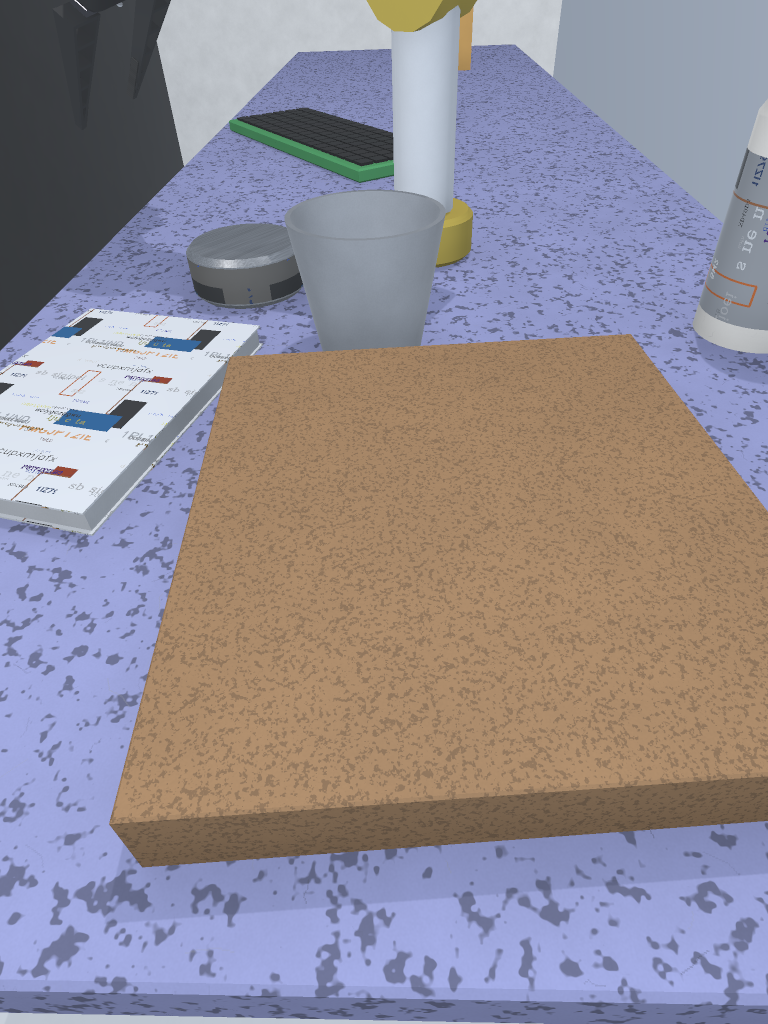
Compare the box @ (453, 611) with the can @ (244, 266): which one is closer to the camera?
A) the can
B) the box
B
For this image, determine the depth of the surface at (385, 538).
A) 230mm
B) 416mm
A
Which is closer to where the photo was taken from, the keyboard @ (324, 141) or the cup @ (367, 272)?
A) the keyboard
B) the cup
B
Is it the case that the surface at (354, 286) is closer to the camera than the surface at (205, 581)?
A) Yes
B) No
B
